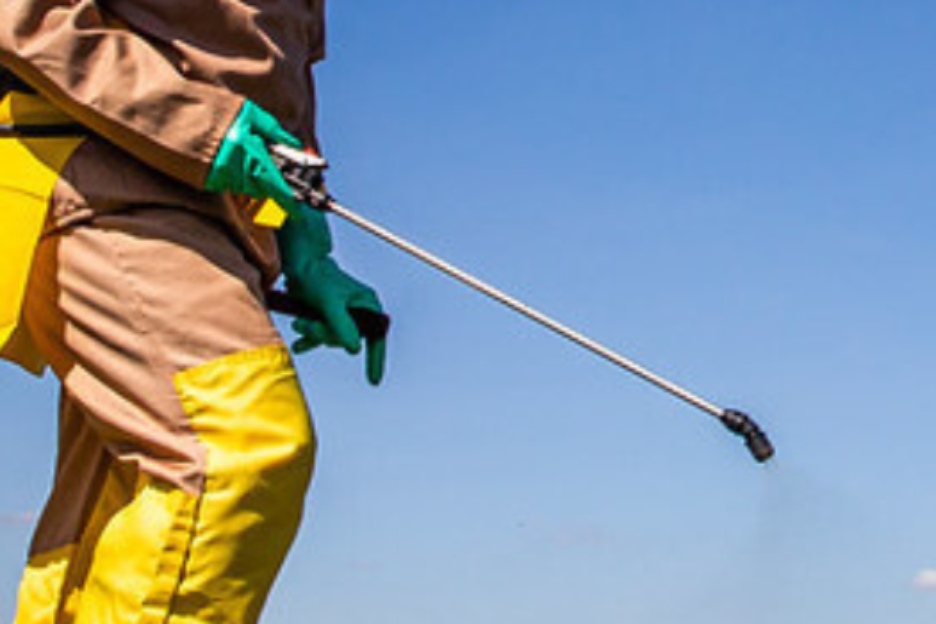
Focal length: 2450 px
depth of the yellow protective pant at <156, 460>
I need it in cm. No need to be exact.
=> The depth is 299 cm.
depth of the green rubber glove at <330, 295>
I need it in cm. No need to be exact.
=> I'd say 361 cm.
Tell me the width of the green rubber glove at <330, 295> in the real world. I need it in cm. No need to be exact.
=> Somewhere near 12 cm.
